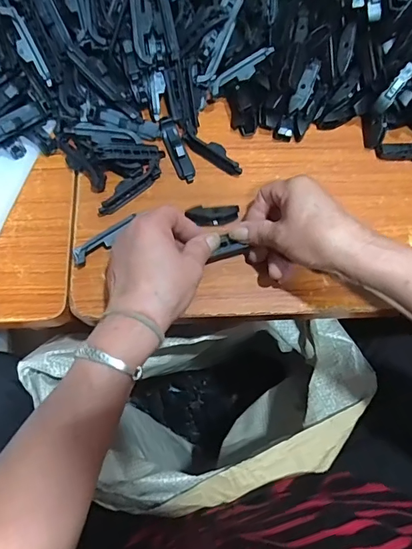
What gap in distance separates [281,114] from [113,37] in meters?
0.180

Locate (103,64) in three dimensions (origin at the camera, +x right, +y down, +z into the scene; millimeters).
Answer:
(-97, -198, 393)

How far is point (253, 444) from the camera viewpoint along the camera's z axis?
56.3 cm

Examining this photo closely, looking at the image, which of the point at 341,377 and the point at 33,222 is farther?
the point at 341,377

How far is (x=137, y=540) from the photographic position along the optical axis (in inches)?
16.72

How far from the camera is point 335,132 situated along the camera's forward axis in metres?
0.453

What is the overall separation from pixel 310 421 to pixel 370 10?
420mm

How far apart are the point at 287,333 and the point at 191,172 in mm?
250

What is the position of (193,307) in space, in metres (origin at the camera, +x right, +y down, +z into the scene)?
(-0.012, 0.031, 0.387)

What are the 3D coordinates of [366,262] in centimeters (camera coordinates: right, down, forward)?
(11.8, -0.9, 30.4)

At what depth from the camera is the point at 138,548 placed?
1.341 feet

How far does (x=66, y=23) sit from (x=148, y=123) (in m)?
0.118

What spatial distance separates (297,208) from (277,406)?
34.6cm

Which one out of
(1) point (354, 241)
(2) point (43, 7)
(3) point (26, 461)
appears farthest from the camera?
(2) point (43, 7)

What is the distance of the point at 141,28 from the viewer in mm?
386

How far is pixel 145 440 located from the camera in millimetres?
550

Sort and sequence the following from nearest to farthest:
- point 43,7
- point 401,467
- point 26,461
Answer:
point 26,461 < point 43,7 < point 401,467

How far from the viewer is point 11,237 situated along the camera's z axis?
0.402 meters

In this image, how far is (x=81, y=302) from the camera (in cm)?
38.3

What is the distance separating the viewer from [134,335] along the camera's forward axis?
28.9 cm

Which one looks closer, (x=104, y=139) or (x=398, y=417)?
(x=104, y=139)

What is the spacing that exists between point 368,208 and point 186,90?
22.3cm

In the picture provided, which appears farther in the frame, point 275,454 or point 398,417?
point 398,417
